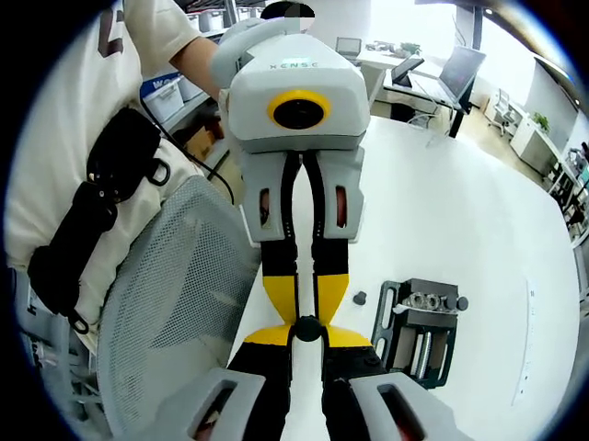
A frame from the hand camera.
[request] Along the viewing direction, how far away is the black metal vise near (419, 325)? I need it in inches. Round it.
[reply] Close to 8 in.
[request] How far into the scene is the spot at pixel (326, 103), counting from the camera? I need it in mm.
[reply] It's roughly 70 mm from the lens.
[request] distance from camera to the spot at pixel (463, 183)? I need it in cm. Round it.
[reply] Depth: 34 cm.
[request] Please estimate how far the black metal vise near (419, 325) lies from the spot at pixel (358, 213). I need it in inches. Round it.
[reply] That's roughly 7 in.
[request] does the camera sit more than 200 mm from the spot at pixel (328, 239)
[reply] No
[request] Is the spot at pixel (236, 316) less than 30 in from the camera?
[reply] Yes
